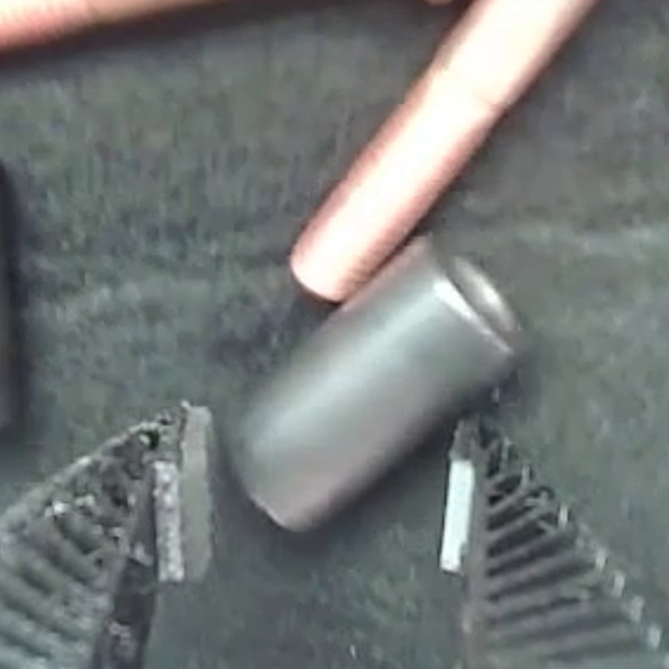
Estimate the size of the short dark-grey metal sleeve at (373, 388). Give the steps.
Real size ~ 3.9 cm
Edge pixels: (253, 500), (490, 280)
Apparent size = sqrt((490 - 253)**2 + (500 - 280)**2) = 323 px
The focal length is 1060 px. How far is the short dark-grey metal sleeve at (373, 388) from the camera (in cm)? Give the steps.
Distance from the camera = focal length * real size / apparent size = 1060 * 3.9 / 323 = 12.8 cm
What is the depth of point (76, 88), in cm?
13.3
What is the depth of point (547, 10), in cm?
11.0
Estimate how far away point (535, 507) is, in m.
0.11
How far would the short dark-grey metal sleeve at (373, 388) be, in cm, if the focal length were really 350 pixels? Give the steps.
Distance from the camera = focal length * real size / apparent size = 350 * 3.9 / 323 = 4.2 cm
